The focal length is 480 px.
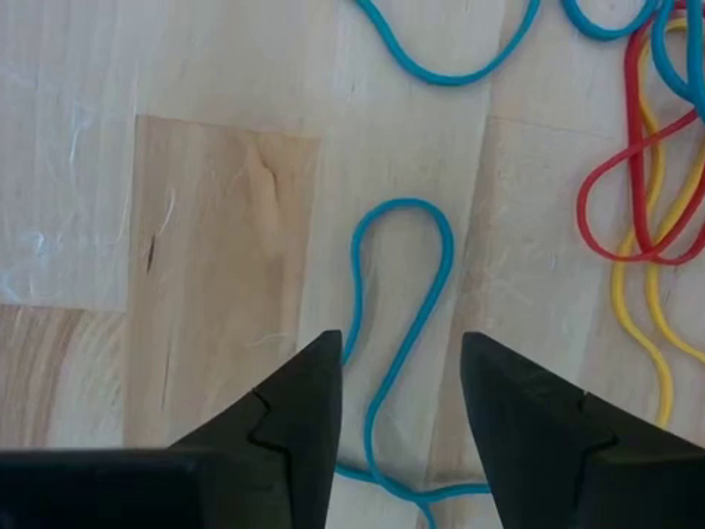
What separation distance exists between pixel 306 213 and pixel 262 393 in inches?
2.32

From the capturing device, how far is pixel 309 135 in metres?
0.119

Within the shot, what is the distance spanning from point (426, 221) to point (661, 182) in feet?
0.240

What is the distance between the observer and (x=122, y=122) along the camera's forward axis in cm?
11.1

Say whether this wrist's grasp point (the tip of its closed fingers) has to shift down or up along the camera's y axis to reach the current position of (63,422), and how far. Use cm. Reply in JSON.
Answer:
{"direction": "down", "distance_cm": 2.0}

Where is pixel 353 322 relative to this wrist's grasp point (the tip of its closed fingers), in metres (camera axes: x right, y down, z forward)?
(-0.012, -0.004, 0.021)

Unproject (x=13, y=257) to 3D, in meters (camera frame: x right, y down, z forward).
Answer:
(-0.080, -0.002, 0.112)

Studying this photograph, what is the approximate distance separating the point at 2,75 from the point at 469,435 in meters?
0.152

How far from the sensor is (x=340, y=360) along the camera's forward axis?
0.302ft

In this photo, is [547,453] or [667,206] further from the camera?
[667,206]

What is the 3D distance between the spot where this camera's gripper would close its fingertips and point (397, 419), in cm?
4.0

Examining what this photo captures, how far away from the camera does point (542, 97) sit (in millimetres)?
128

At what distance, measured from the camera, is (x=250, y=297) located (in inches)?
4.90

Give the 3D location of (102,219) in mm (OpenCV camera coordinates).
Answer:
(-60, -11, 114)

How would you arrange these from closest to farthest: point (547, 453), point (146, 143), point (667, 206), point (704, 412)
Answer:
point (547, 453), point (146, 143), point (667, 206), point (704, 412)

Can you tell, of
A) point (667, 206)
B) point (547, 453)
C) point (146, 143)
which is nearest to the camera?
point (547, 453)

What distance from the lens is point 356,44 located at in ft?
0.383

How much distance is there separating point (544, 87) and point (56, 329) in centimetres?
14.0

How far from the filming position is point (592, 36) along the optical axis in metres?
0.126

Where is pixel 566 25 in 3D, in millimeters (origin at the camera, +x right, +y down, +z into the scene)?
(57, -63, 125)

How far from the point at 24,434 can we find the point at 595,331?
6.41 inches

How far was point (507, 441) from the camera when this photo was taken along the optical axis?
80 mm

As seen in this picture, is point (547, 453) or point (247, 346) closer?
point (547, 453)

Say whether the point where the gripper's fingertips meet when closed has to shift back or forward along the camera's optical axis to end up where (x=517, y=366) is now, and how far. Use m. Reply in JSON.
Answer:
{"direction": "back", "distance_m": 0.024}

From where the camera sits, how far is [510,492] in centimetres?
7.9

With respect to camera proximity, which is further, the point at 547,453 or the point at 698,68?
the point at 698,68
